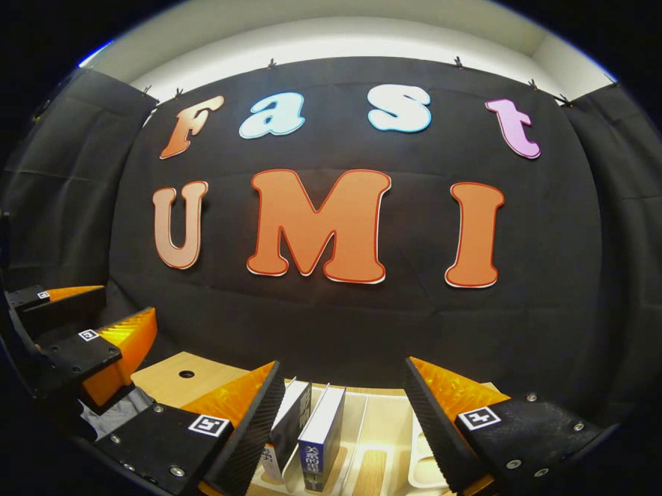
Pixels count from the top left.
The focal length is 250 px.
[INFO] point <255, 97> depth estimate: 63 centimeters
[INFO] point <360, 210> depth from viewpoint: 54 centimeters
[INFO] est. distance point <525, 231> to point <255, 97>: 93 centimeters
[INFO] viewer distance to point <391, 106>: 54 centimeters
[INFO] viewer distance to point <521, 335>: 47 centimeters
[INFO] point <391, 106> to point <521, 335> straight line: 81 centimeters
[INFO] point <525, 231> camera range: 47 centimeters
